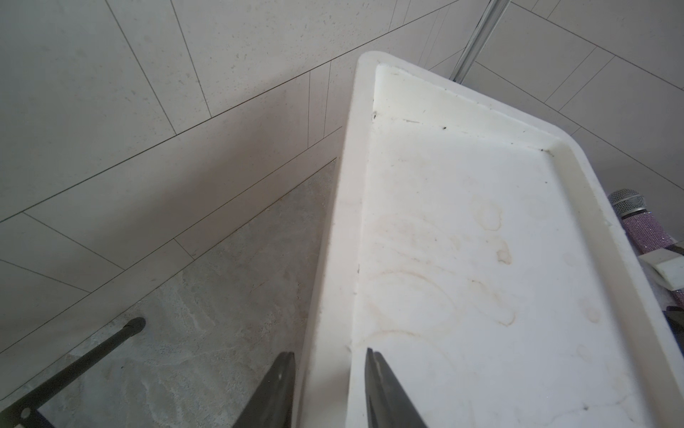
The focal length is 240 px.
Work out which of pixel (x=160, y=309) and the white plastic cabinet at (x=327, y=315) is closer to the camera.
The white plastic cabinet at (x=327, y=315)

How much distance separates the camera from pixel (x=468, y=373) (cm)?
Approximately 11.4 cm

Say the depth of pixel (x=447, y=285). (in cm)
Approximately 13.1 cm

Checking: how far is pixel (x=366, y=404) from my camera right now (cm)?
Approximately 9.4 cm

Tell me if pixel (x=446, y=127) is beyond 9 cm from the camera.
Yes

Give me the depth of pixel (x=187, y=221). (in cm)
Approximately 30.3 cm

